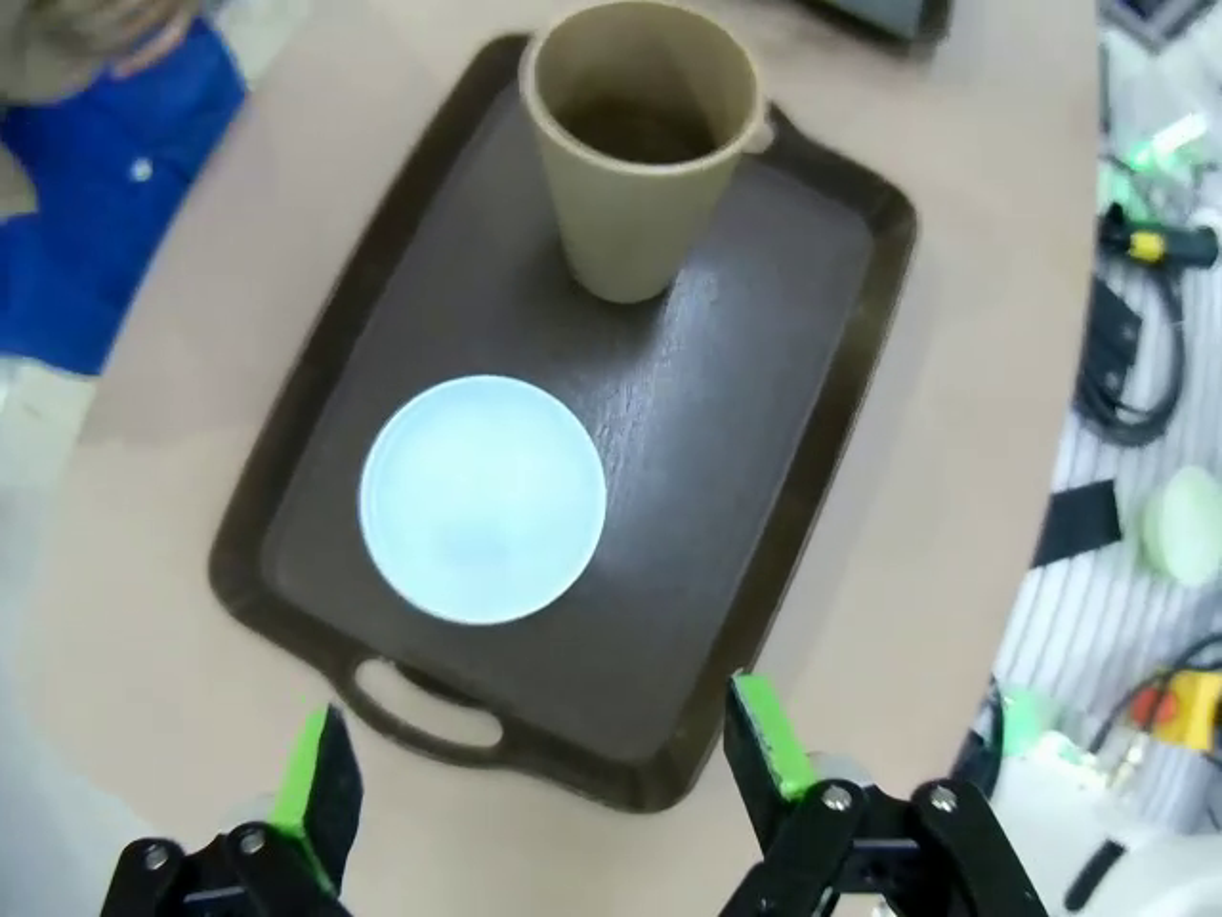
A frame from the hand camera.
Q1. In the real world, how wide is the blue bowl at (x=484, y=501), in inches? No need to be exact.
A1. 5 in.

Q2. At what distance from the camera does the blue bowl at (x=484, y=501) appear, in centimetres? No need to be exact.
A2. 34 cm.

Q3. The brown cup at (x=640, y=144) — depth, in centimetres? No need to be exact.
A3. 32 cm.

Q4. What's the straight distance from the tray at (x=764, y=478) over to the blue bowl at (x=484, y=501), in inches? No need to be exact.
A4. 6 in.

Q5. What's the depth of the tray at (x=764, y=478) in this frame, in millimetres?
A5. 373 mm.

